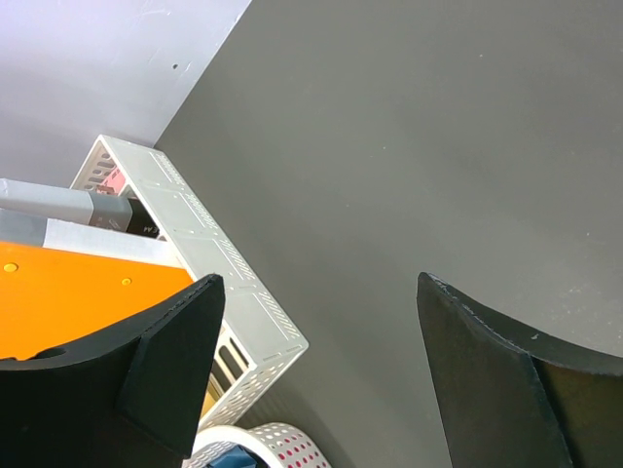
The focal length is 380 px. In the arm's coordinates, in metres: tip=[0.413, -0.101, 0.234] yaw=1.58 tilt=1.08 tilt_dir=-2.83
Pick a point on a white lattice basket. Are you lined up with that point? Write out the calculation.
White lattice basket: at (279, 444)
Spot straight below the gripper: (441, 283)
Gap right in the picture: about -0.135 m
Gap up in the picture: about -0.141 m
Picture right, in the arm's axes = (cos(yaw), sin(yaw)) = (cos(1.58), sin(1.58)) = (-0.009, 1.000)
Picture up, in the arm's axes = (-sin(yaw), cos(yaw)) = (-1.000, -0.009)
Move = gap right * picture right + gap up * picture up = -0.135 * (-0.009, 1.000) + (-0.141) * (-1.000, -0.009) = (0.142, -0.134) m
Goal = tip + move = (0.413, -0.101) + (0.142, -0.134) = (0.555, -0.235) m
Length of the move = sqrt(0.142^2 + (-0.134)^2) = 0.195 m
Lined up (within 0.02 m)? 0.195 >= 0.02, so no
